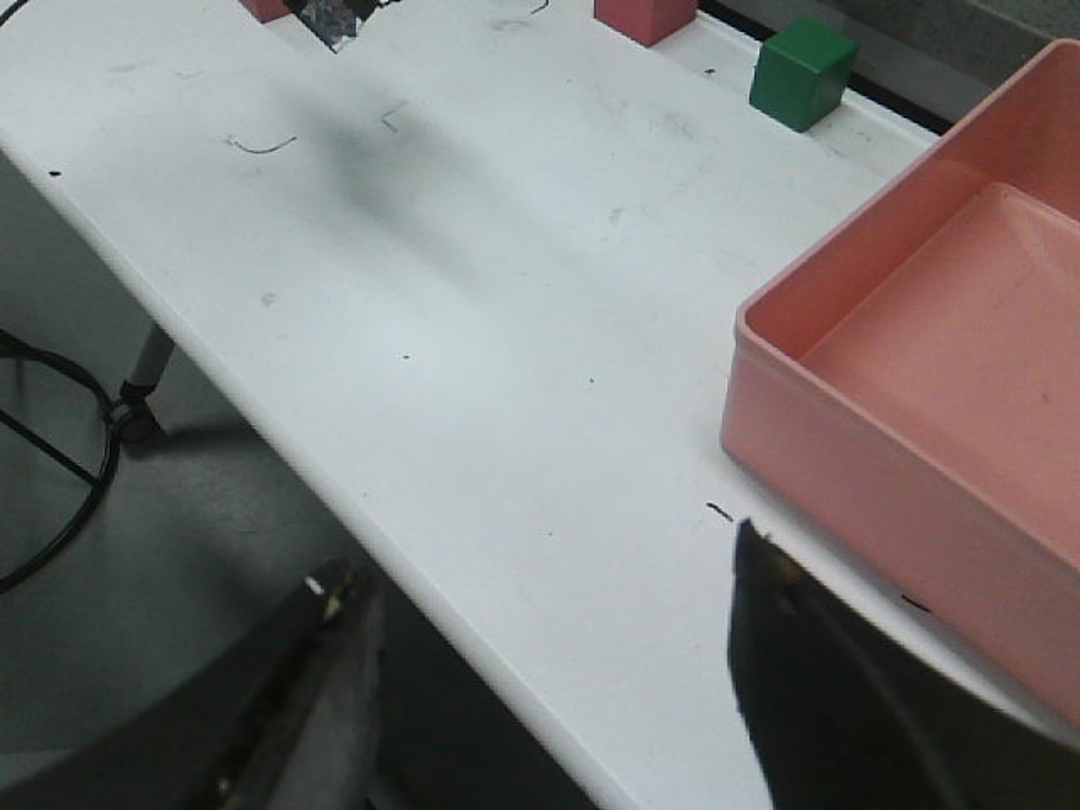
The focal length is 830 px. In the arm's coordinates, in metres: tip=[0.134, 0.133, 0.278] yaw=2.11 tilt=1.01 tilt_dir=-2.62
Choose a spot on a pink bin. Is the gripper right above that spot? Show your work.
Pink bin: at (905, 388)
Where the gripper would land: below the picture
Gap right in the picture ~ 0.202 m
Gap up in the picture ~ 0.230 m
Picture right, in the arm's axes = (cos(yaw), sin(yaw)) = (cos(2.11), sin(2.11)) = (-0.513, 0.858)
Picture up, in the arm's axes = (-sin(yaw), cos(yaw)) = (-0.858, -0.513)
Move = gap right * picture right + gap up * picture up = 0.202 * (-0.513, 0.858) + 0.230 * (-0.858, -0.513) = (-0.301, 0.055) m
New position = tip + move = (0.134, 0.133) + (-0.301, 0.055) = (-0.167, 0.188) m
Distance to move = sqrt((-0.301)**2 + 0.055**2) = 0.306 m
Lined up (within 0.02 m)? 0.306 >= 0.02, so no
